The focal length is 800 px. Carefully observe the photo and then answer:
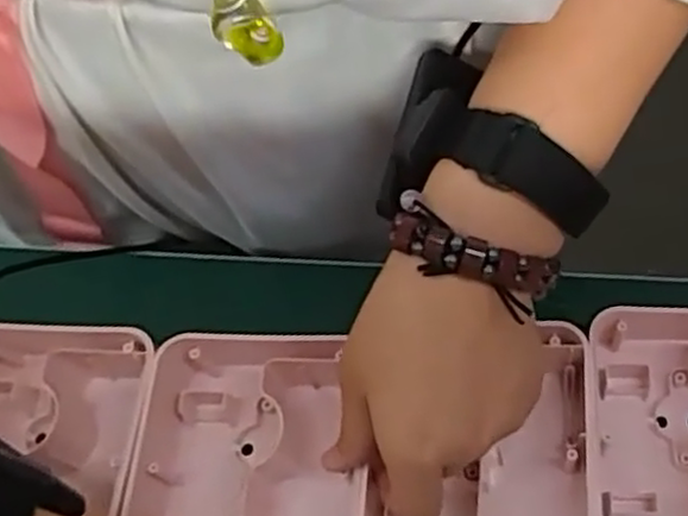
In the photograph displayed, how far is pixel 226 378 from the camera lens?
0.418 metres

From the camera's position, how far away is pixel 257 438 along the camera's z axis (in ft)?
1.298

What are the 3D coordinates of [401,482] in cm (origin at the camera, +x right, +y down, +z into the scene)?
(2.3, 8.6, 30.8)

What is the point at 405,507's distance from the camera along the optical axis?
0.323m

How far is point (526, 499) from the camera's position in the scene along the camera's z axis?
1.165 feet

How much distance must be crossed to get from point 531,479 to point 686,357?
0.311ft

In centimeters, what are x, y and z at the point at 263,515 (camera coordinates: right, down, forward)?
(-3.5, 12.0, 38.4)

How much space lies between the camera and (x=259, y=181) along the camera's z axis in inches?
15.25

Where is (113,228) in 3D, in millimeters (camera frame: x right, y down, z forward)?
(-120, -15, 475)

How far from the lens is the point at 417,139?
314 millimetres

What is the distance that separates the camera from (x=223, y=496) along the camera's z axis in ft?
1.273

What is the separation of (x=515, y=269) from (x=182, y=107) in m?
0.158

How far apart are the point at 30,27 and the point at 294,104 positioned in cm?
9.9

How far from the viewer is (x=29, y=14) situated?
1.096ft

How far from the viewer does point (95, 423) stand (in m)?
0.417
